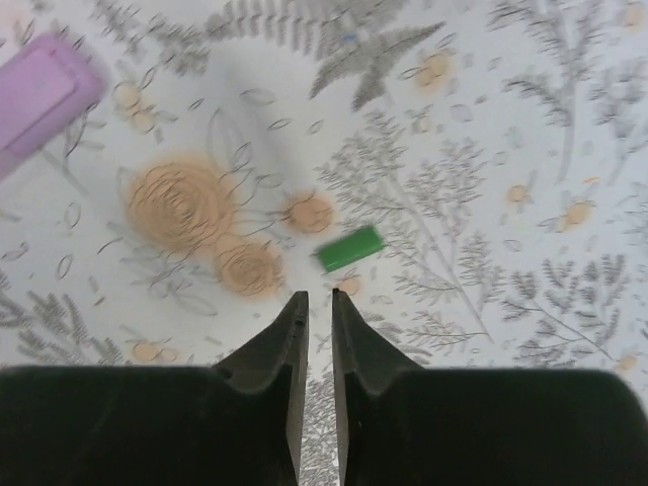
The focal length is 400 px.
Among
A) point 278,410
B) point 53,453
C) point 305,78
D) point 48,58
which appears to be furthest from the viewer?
point 305,78

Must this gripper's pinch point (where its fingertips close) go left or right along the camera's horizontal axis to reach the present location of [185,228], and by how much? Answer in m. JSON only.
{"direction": "left", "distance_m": 0.059}

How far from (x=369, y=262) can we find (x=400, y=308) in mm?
35

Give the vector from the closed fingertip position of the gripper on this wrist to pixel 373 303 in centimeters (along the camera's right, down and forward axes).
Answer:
(2.7, 1.0, 6.1)

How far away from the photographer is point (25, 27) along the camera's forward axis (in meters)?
0.135

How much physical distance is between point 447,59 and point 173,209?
0.132 meters

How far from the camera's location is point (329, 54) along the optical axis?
157 mm

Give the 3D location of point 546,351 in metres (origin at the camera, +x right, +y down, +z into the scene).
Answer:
(0.143, 0.067, 0.253)

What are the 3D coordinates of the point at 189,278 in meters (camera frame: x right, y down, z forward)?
(-0.062, 0.015, 0.184)

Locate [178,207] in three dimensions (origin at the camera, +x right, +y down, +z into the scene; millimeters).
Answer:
(-62, -17, 170)

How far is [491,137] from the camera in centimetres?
18.5

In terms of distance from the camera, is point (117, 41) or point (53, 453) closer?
point (53, 453)

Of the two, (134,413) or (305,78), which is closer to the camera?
(134,413)

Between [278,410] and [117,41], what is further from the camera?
[117,41]

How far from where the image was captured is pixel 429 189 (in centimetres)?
19.0

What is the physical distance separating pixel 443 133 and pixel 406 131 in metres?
0.018

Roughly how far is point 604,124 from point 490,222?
72mm

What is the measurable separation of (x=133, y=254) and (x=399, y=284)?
129mm

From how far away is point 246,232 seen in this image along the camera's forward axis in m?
0.181

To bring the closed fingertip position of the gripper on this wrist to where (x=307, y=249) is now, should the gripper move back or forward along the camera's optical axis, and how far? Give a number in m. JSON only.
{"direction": "forward", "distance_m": 0.041}

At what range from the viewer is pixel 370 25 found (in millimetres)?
156

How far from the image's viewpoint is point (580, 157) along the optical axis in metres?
0.199

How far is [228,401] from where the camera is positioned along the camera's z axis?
4.4cm

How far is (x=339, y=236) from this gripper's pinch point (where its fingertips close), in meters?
0.049

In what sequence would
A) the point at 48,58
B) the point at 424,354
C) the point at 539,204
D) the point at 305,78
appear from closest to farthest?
the point at 48,58 → the point at 305,78 → the point at 539,204 → the point at 424,354

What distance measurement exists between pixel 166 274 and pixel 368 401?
15.7cm

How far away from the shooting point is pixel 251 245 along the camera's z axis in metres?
0.184
